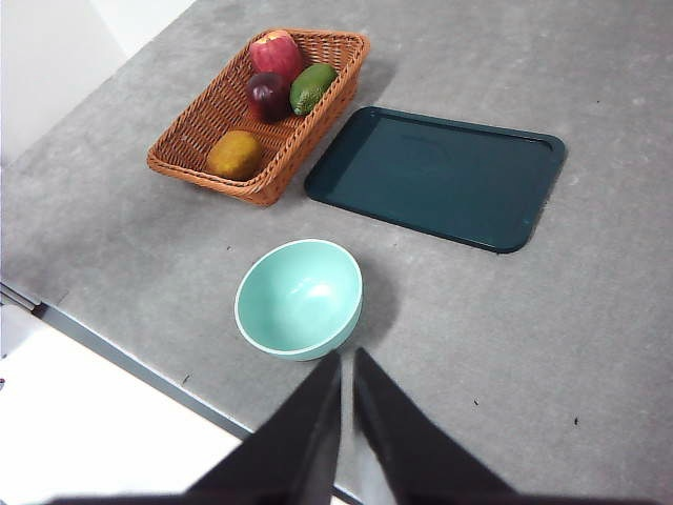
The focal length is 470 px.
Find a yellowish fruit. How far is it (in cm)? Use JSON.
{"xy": [235, 154], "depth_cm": 57.4}
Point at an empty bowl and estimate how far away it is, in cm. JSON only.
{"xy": [300, 299], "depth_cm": 48.3}
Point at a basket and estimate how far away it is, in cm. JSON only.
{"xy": [200, 119], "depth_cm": 63.6}
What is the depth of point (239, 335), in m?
0.48
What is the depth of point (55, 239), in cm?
63.8
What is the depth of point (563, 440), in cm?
35.8
